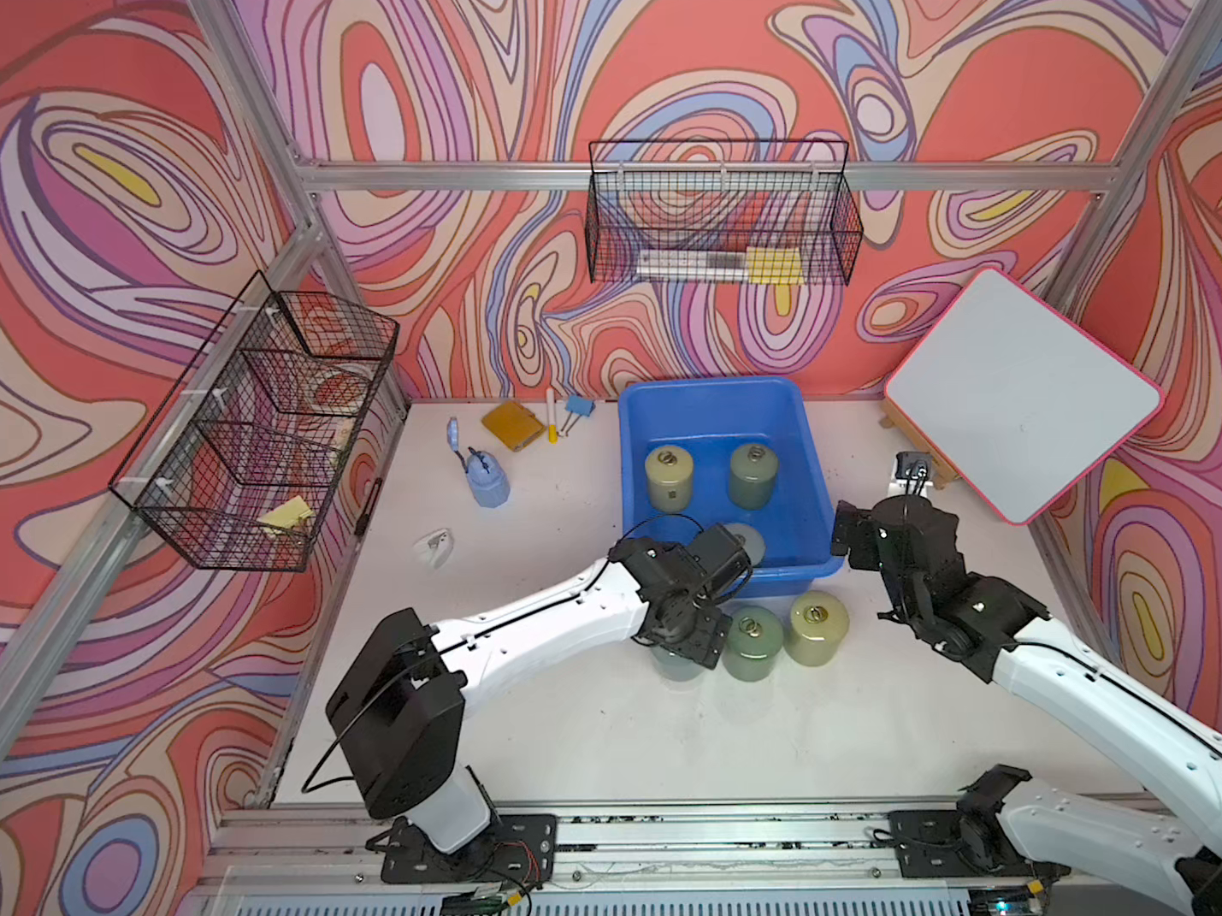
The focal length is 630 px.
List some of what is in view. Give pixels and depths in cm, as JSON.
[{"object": "yellow-green tea canister", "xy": [818, 619], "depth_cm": 83.6}, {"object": "blue binder clip", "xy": [577, 406], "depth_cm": 120.7}, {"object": "white board pink frame", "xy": [1019, 403], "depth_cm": 114.3}, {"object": "yellow sticky note pad", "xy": [516, 427], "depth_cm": 117.3}]
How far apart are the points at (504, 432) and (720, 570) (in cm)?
65.2
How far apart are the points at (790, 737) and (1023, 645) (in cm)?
40.4
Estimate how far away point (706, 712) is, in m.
0.853
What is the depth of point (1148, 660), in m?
0.881
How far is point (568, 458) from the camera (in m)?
1.173
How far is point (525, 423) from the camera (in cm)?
117.9
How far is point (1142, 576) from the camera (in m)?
0.891
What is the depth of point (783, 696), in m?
0.872
